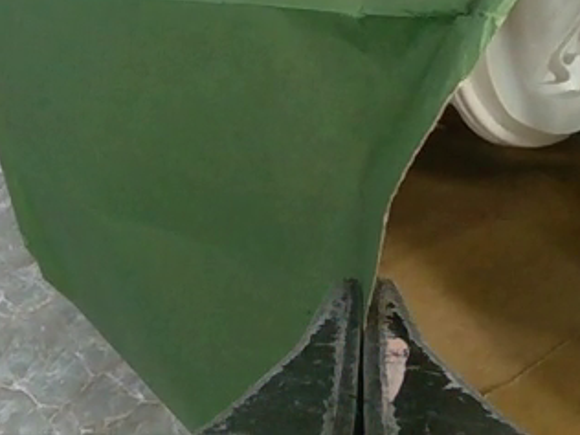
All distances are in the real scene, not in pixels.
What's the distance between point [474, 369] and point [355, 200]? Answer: Approximately 8.9 centimeters.
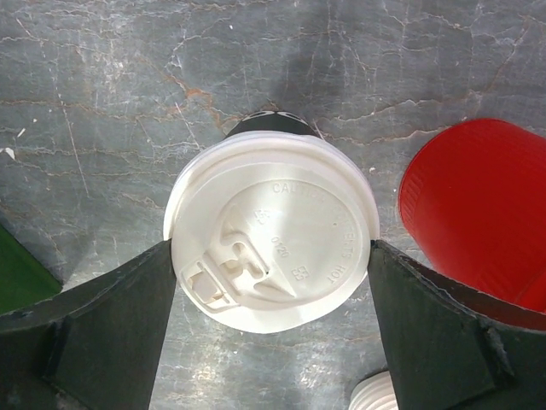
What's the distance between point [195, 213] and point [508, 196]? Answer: Approximately 14.8 centimeters.
